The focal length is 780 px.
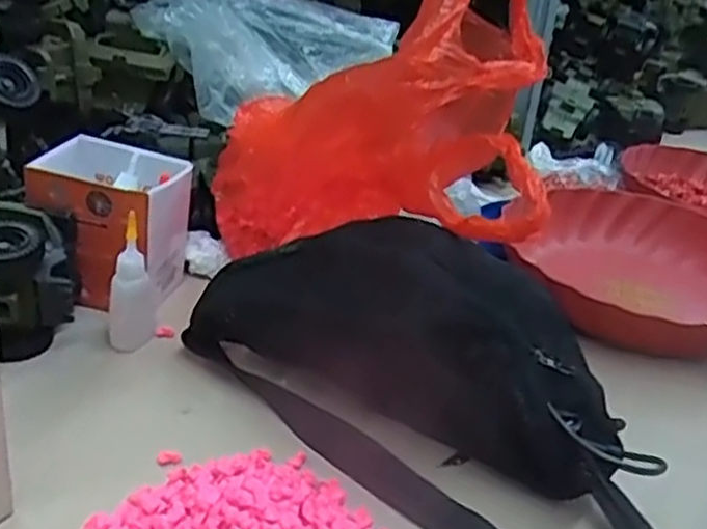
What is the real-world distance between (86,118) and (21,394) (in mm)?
274

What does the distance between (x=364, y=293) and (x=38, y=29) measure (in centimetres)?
39.2

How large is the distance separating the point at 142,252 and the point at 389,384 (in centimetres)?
18.5

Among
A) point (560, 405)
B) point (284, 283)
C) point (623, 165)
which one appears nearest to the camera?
point (560, 405)

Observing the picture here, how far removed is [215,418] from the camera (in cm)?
47.8

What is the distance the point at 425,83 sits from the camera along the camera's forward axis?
18.12 inches

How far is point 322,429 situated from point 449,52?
0.235 metres

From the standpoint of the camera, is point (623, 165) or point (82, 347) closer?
point (82, 347)

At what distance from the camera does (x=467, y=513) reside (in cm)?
42.1

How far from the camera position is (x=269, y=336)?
19.86 inches

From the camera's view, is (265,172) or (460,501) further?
(265,172)

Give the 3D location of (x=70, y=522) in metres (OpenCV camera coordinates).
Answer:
(-0.140, 0.128, 0.398)

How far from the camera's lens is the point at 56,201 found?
1.729 ft

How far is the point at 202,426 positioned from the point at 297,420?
0.183 feet

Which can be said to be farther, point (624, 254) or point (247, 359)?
point (624, 254)

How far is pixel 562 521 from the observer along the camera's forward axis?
1.396ft

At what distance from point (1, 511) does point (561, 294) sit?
387 millimetres

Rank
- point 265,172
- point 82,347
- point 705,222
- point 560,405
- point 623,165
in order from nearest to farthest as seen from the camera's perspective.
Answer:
point 560,405 < point 82,347 < point 265,172 < point 705,222 < point 623,165

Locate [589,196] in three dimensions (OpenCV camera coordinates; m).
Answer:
(0.231, -0.067, 0.754)

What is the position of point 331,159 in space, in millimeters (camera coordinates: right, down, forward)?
(-16, -76, 564)

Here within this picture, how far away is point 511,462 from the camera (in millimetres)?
433

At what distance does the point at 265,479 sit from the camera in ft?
1.283

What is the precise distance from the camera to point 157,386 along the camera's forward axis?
49.6 cm
